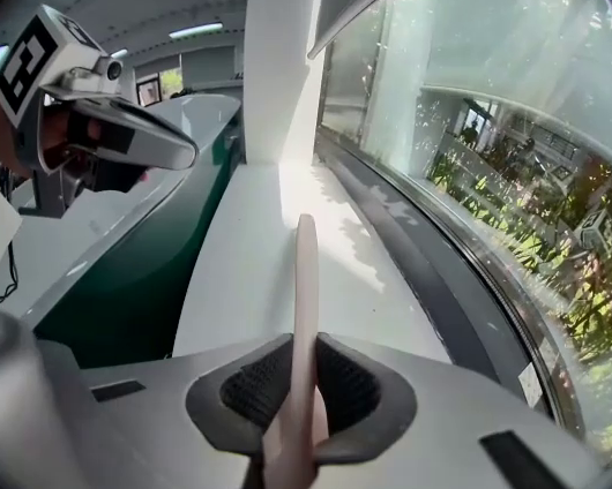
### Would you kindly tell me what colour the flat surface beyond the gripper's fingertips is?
White

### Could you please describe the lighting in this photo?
Bright daylight comes in through the window, casting patches of sunlight and shadow.

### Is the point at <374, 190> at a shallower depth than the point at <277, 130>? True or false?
True

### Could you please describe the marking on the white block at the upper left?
A black-and-white, blocky square marker

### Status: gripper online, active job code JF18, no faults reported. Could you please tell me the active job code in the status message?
JF18

